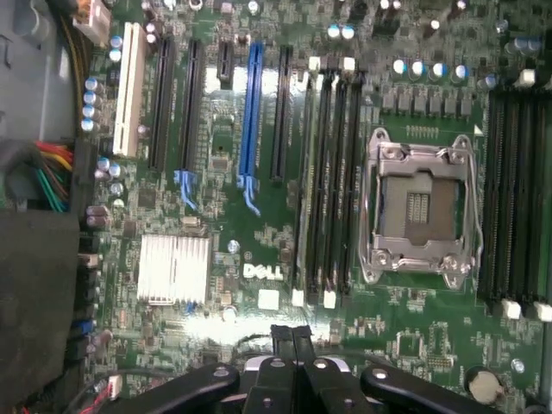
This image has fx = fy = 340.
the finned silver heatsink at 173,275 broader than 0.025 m yes
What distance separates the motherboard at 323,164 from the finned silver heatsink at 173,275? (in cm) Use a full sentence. Between the motherboard at 323,164 and the finned silver heatsink at 173,275, the distance is 12.3 cm.
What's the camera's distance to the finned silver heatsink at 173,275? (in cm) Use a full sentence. The camera is separated from the finned silver heatsink at 173,275 by 22.3 cm.
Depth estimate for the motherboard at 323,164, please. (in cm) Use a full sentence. The motherboard at 323,164 sits 22.8 cm from the camera.
